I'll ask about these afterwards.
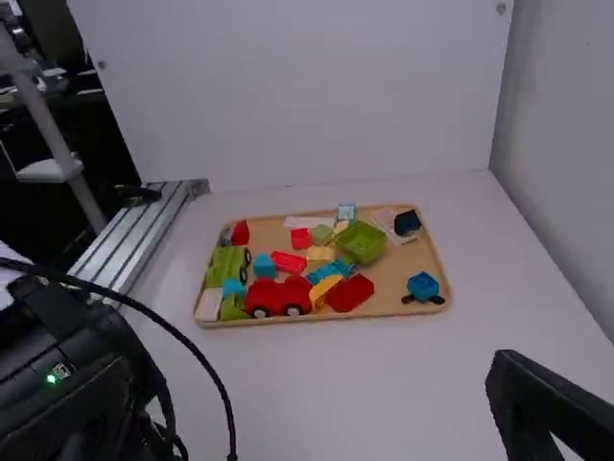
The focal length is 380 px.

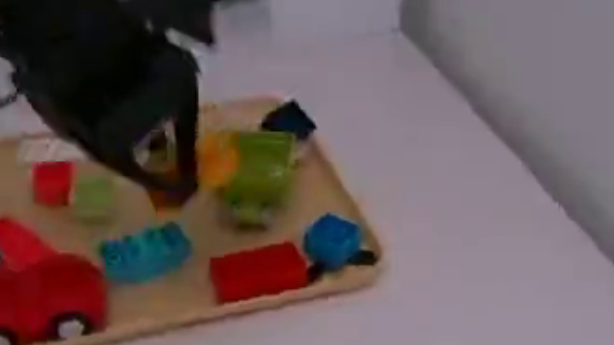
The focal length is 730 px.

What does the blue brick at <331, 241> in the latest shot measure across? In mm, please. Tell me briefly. Probably around 36 mm.
